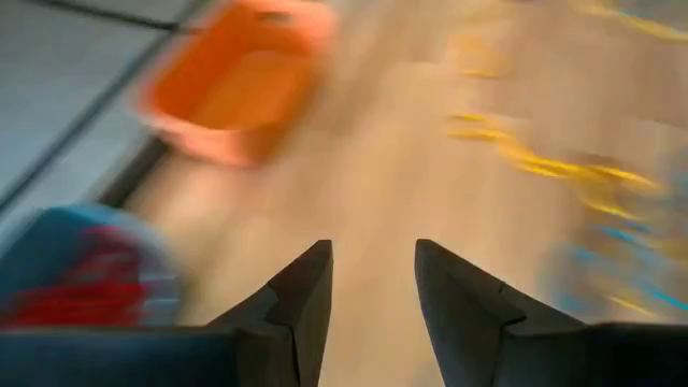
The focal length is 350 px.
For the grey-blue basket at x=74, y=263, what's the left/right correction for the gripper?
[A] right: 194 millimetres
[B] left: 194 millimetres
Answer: B
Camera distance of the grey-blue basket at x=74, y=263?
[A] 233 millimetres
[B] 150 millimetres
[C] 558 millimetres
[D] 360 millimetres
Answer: A
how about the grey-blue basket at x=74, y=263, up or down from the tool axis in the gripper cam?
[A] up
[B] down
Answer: B
